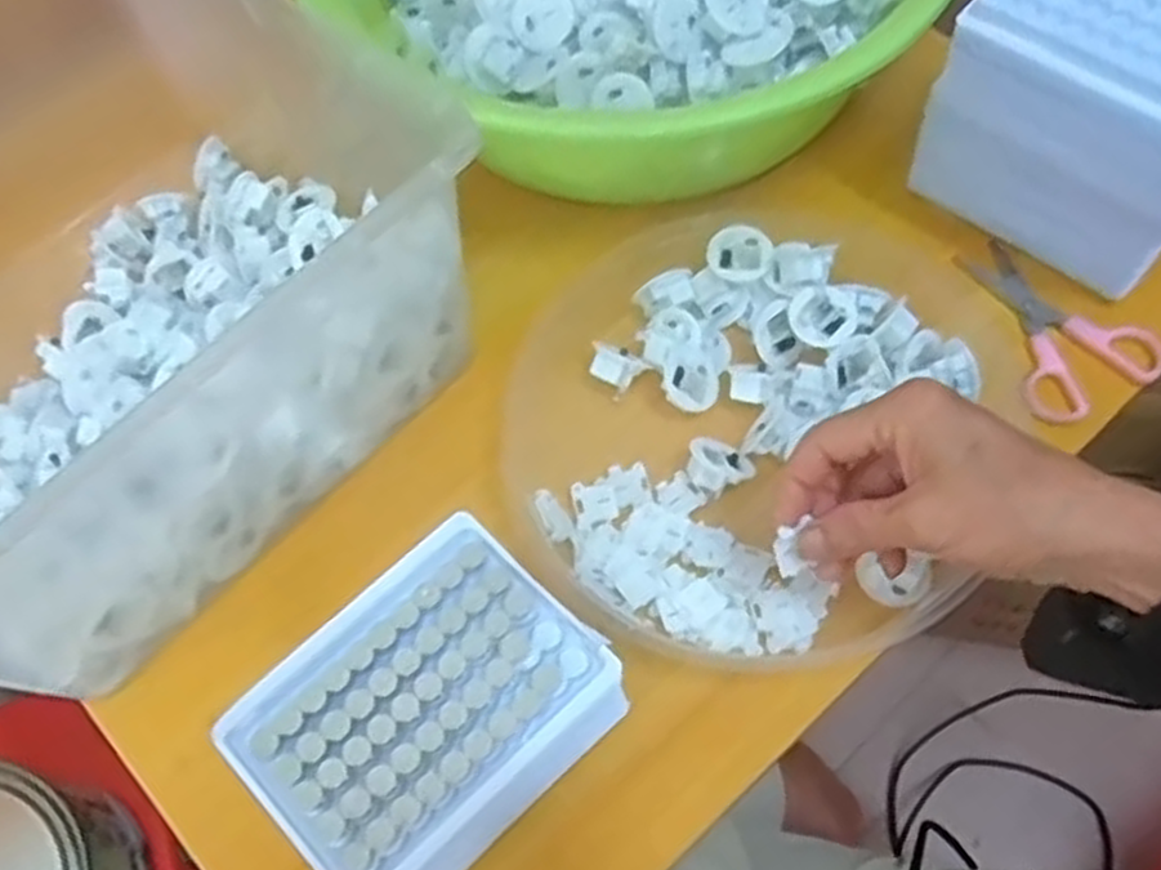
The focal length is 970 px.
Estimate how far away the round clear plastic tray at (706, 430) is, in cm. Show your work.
Edges: (506, 409), (1026, 409)
True span ≈ 25.0 cm
Span in the image = 1026 − 506 = 520 px
Depth = focal length × true span ÷ span in the image = 970 × 25.0 ÷ 520 = 46.6 cm
